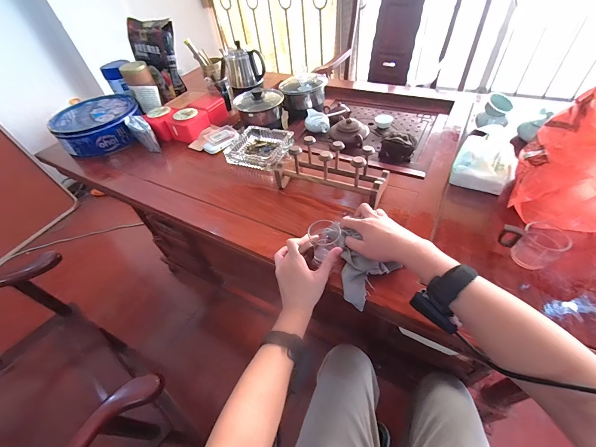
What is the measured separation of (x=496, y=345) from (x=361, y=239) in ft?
0.755

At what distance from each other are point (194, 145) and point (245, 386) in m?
0.690

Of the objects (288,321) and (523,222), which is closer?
(288,321)

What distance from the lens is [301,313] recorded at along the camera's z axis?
443 mm

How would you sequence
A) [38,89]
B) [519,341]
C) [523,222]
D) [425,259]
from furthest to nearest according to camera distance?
[38,89]
[523,222]
[425,259]
[519,341]

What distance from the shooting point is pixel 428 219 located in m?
0.560

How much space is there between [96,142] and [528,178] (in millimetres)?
1063

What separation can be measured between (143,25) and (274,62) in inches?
60.02

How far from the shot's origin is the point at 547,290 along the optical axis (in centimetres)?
43.8

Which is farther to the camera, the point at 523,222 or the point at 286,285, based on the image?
the point at 523,222

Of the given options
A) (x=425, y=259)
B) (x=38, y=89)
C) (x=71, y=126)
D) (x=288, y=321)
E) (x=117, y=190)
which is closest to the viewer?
(x=425, y=259)

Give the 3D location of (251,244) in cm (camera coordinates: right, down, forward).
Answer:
(-9.4, 4.2, 55.2)

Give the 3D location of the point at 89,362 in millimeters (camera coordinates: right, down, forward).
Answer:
(-536, 356, 699)

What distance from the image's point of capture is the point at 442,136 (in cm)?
75.6

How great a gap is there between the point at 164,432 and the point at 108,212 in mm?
1525

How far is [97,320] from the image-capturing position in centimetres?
125.9

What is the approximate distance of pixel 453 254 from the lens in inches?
19.98

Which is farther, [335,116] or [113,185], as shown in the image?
[335,116]

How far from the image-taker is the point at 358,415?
552 mm

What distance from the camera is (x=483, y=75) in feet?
6.467

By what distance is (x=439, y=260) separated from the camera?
1.257 feet

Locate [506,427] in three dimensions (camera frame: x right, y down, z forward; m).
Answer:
(0.613, 0.601, 0.800)

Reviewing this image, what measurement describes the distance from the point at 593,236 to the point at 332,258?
1.564ft
